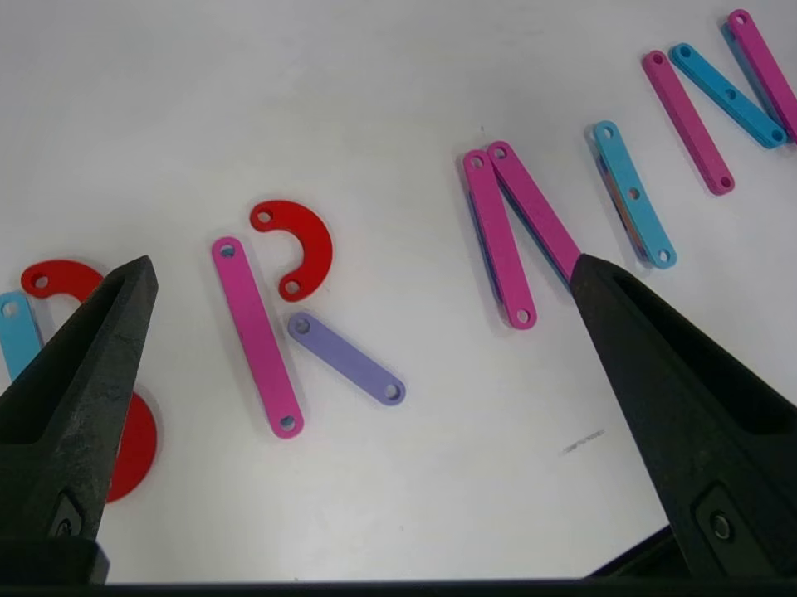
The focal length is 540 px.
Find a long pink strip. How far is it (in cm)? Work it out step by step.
Position in the image: (510, 279)
Edges: (473, 151), (524, 328)
Size in the image = sqrt((524 - 473)**2 + (328 - 151)**2) = 184 px
Physical size ~ 12.9 cm
Depth = focal length * physical size / size in the image = 540 * 12.9 / 184 = 37.9 cm
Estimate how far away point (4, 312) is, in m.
0.31
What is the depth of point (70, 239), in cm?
33.5
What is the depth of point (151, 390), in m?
0.32
